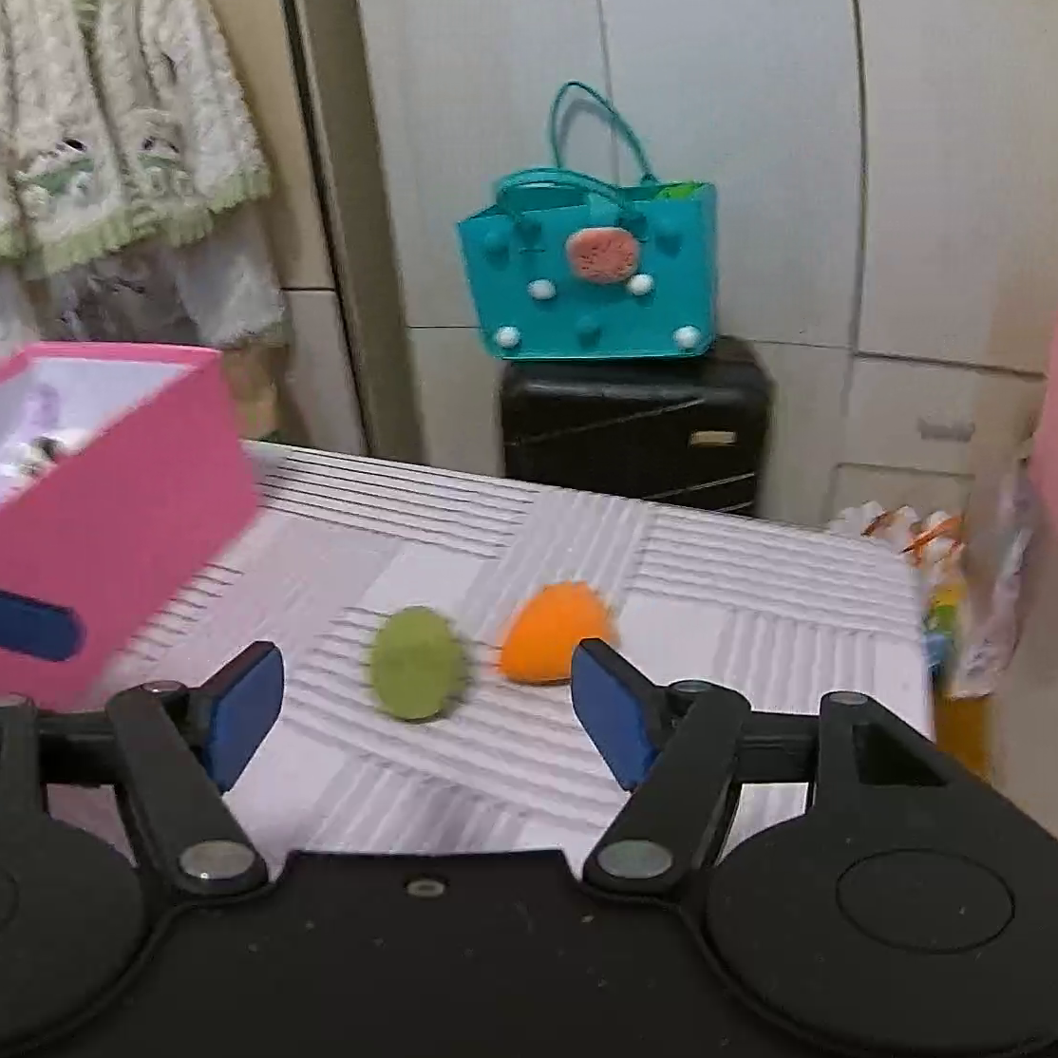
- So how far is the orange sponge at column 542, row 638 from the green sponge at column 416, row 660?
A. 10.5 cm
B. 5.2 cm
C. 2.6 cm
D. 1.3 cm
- B
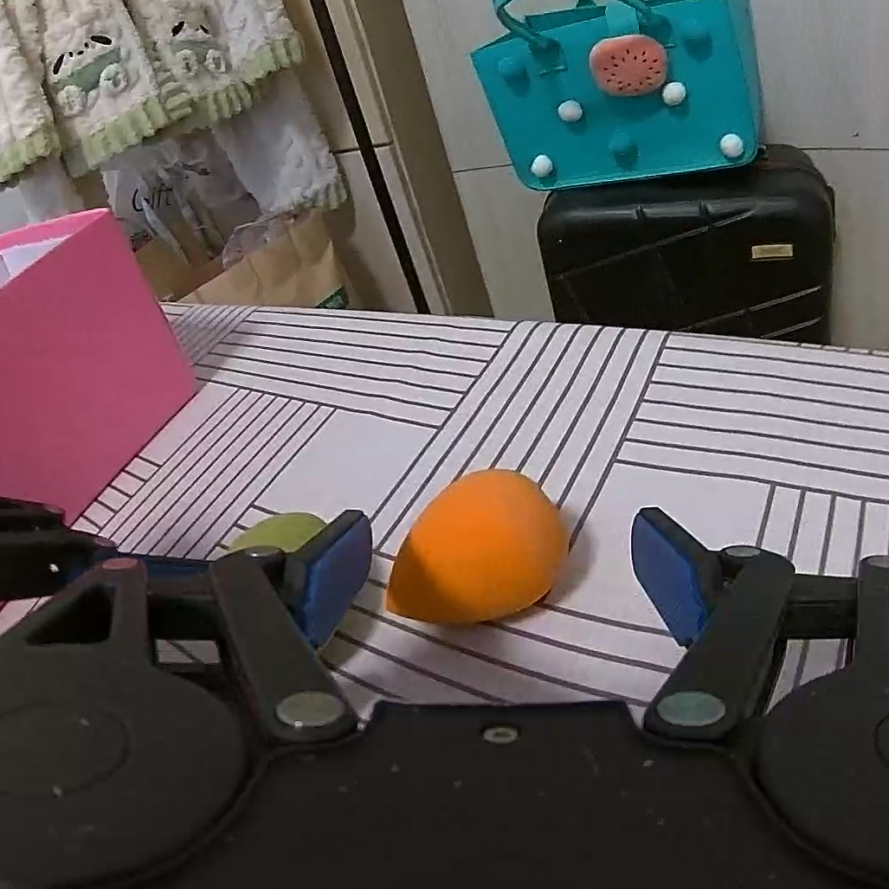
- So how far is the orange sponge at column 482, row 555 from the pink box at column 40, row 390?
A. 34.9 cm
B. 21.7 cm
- B
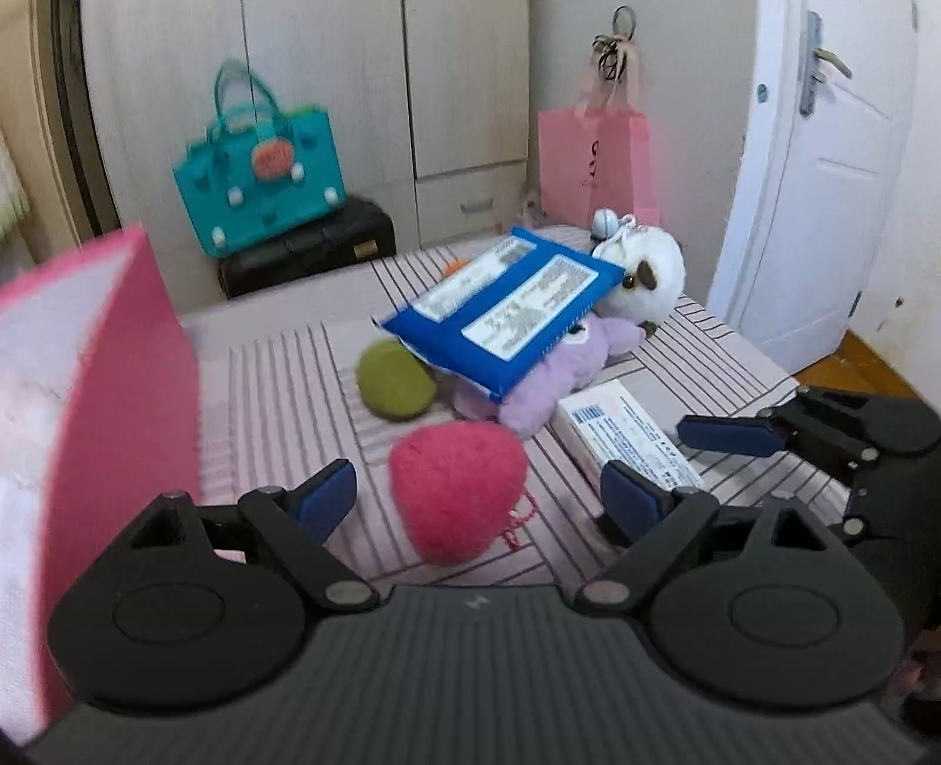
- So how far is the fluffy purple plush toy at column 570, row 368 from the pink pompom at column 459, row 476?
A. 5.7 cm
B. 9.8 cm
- B
